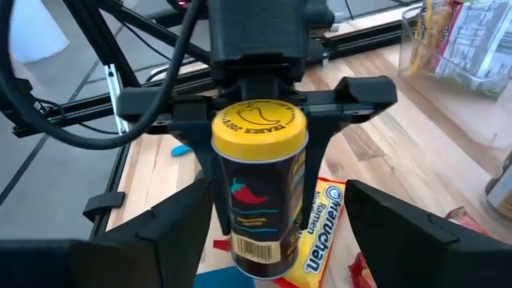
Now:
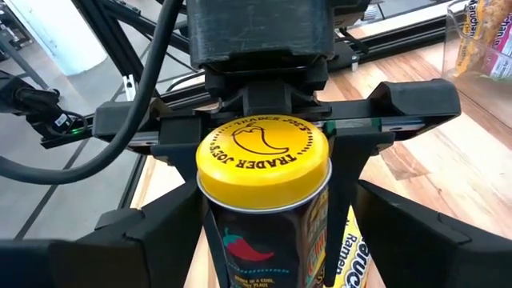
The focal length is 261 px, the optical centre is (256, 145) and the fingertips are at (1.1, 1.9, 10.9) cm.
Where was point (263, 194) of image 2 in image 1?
[262, 150]
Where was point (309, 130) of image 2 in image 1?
[292, 109]
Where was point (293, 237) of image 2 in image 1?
[281, 183]
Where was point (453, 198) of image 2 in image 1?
[402, 174]
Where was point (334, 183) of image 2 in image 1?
[311, 151]
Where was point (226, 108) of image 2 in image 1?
[225, 94]
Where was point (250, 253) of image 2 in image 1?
[250, 197]
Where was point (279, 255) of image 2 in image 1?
[271, 198]
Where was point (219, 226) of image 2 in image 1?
[228, 178]
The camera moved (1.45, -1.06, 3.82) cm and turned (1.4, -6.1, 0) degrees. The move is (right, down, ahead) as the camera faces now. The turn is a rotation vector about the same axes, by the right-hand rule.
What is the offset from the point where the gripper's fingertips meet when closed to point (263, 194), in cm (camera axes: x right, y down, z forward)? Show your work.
In image 1: (262, 150)
Lens distortion: small
Corrected for the turn = (262, 150) rotated by (-1.4, 6.1, 0) degrees = (290, 156)
Parallax in y = 156 - 194 = -38 px
Pixels from centre = 156 - 145 = 11 px
Depth = (focal length × move down - pixels from centre × move ahead) / parallax = (261 × (-1.06) - 11 × 3.82) / (-38) = (-276.66 - 42.02) / (-38) = -318.68 / (-38) = 8.4 cm
Right of the camera = (x - centre x) × depth / focal length = (263 - 256) × 8.4 / 261 = 0.2 cm
Down from the camera = (y - centre y) × depth / focal length = (194 - 145) × 8.4 / 261 = 1.6 cm
From the fingertips = (right, down, depth) - fingertips = (0.2, 1.6, 8.4) - (1.1, 1.9, 10.9) = (-0.9, -0.3, -2.5) cm
Between the fingers? maybe
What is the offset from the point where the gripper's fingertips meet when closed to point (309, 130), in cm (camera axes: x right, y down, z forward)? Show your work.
In image 1: (292, 109)
Lens distortion: small
Corrected for the turn = (292, 109) rotated by (-1.4, 6.1, 0) degrees = (321, 115)
Parallax in y = 115 - 130 = -15 px
Pixels from centre = 115 - 145 = -30 px
Depth = (focal length × move down - pixels from centre × move ahead) / parallax = (261 × (-1.06) - (-30) × 3.82) / (-15) = (-276.66 - (-114.6)) / (-15) = -162.06 / (-15) = 10.8 cm
Right of the camera = (x - centre x) × depth / focal length = (309 - 256) × 10.8 / 261 = 2.2 cm
Down from the camera = (y - centre y) × depth / focal length = (130 - 145) × 10.8 / 261 = -0.6 cm
From the fingertips = (right, down, depth) - fingertips = (2.2, -0.6, 10.8) - (1.1, 1.9, 10.9) = (1.1, -2.5, -0.1) cm
Between the fingers? no
